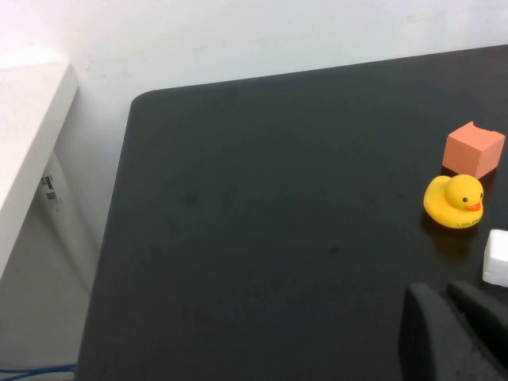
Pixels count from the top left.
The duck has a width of 5.1 cm.
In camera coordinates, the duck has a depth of 43.1 cm.
